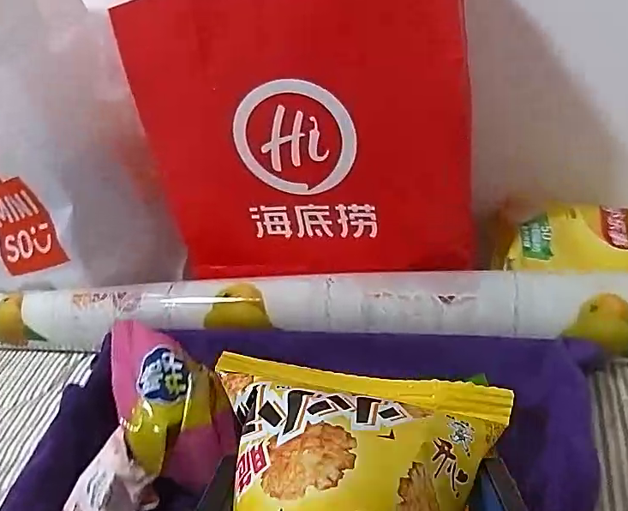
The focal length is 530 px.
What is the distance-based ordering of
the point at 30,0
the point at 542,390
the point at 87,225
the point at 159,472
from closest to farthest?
the point at 159,472 < the point at 542,390 < the point at 30,0 < the point at 87,225

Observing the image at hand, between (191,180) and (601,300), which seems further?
(191,180)

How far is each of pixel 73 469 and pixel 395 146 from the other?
30.1 centimetres

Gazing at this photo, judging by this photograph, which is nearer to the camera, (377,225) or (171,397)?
(171,397)

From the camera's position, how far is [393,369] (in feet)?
1.11

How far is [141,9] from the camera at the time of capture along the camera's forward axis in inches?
12.34

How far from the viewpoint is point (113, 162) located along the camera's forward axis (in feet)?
1.32

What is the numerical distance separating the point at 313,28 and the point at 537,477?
29.1 centimetres

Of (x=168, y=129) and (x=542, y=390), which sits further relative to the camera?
(x=168, y=129)

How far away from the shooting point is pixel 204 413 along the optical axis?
280 mm

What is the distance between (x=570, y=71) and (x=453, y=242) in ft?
0.61

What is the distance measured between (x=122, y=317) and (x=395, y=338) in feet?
0.70

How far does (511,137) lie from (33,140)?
0.39 meters

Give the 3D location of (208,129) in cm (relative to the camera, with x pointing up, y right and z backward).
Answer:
(8.8, -7.3, -35.6)

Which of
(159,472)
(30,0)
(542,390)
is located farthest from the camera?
(30,0)

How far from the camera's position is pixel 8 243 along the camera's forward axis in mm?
431

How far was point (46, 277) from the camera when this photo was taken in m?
0.43

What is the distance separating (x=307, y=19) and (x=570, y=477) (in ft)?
0.98

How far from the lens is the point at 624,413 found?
0.961 ft

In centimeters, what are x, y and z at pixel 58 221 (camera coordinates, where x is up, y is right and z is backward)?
(3.4, -20.9, -39.8)

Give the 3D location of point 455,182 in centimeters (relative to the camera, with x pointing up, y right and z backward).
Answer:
(5.0, 9.1, -33.6)

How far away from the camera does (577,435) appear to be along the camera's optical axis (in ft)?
0.82

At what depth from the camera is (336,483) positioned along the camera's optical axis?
0.08m
